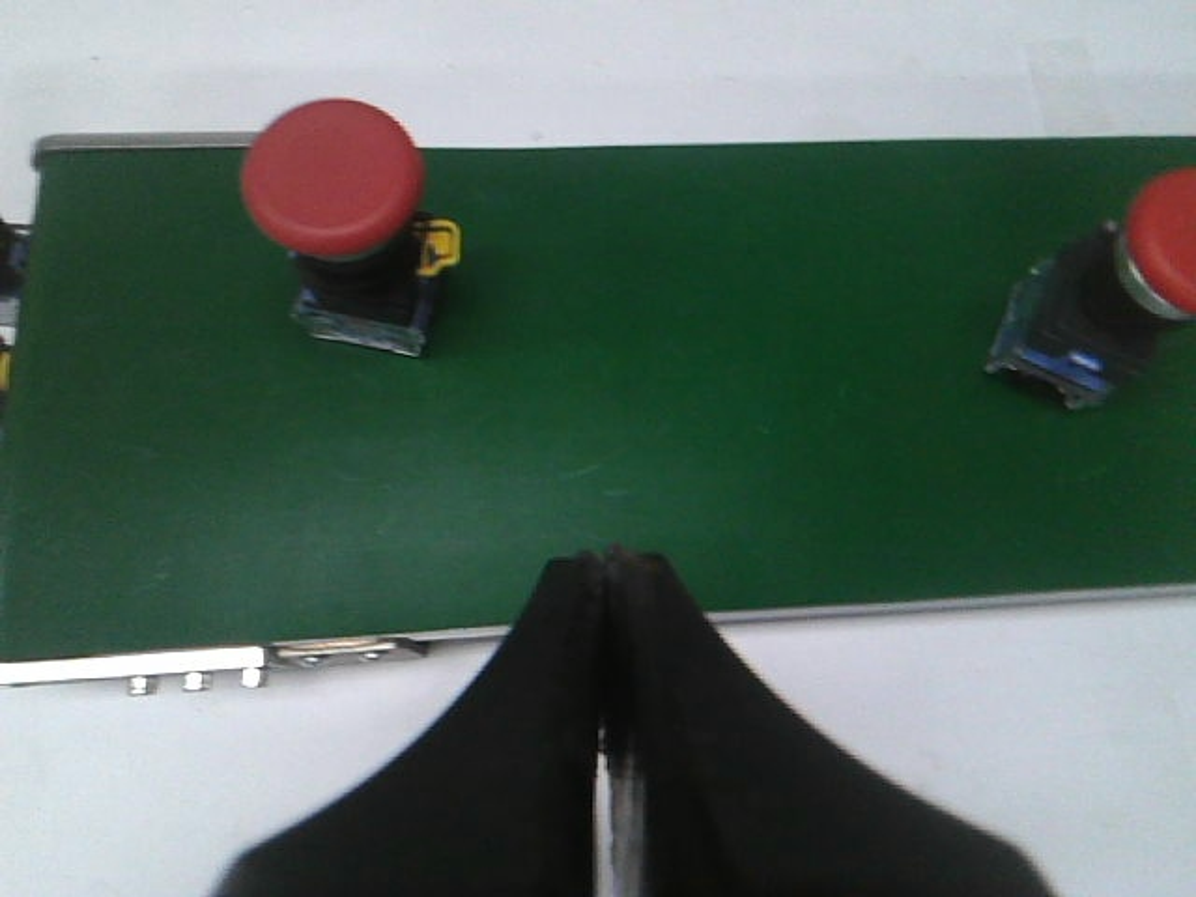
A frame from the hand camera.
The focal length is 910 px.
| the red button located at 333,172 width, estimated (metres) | 0.040 |
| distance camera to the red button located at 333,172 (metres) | 0.207 |
